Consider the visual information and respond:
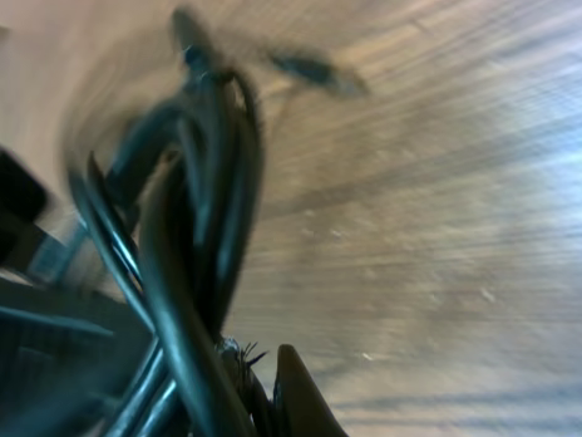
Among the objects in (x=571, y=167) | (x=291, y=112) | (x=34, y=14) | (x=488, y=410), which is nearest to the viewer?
(x=571, y=167)

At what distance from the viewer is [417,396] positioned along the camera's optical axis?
0.191 metres

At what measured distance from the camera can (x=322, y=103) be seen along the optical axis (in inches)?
8.80

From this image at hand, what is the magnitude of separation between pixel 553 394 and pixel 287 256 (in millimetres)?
140

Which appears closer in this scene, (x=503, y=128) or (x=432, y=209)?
(x=503, y=128)

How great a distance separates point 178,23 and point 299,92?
0.452 feet

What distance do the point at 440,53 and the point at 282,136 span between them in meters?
0.099

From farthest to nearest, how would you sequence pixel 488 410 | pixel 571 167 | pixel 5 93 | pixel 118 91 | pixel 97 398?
1. pixel 5 93
2. pixel 118 91
3. pixel 488 410
4. pixel 571 167
5. pixel 97 398

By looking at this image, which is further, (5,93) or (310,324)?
(5,93)

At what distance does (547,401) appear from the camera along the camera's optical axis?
15.6 centimetres

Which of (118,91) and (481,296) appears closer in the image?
(481,296)

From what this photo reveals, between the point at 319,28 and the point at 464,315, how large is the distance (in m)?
0.164

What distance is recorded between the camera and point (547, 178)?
0.153 m

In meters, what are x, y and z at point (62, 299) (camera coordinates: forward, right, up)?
(0.110, -0.064, -0.022)

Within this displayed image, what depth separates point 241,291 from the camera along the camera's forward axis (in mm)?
274

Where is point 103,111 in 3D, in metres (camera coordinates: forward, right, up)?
(0.427, -0.203, 0.116)

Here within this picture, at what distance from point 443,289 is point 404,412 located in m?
0.063

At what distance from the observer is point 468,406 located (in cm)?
17.5

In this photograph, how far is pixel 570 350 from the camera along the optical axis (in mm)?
150

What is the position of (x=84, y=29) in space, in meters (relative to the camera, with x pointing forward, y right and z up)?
(0.464, -0.244, 0.224)

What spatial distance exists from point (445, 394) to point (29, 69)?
742 mm

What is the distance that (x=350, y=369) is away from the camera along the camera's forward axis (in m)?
0.215

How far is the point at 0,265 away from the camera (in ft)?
0.505
